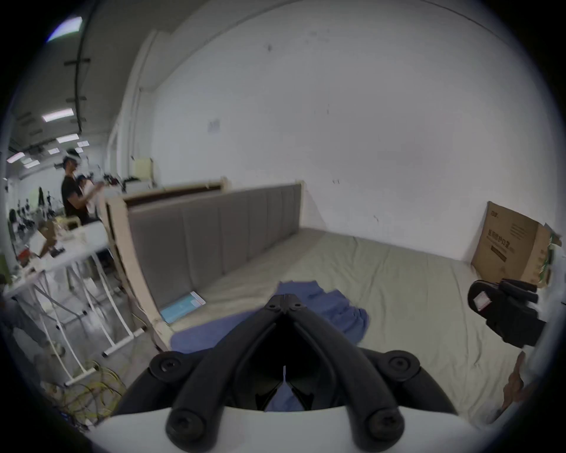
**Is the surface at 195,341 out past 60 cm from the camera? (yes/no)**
No

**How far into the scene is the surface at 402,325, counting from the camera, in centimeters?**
It's 40.8 cm away.

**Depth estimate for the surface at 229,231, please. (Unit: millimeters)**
Maybe 667 mm.

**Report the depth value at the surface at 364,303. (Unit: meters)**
0.531 m from the camera.

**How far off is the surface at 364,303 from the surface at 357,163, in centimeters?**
Approximately 92.7 cm.

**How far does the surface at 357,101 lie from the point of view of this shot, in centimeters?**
Its depth is about 90.4 cm.

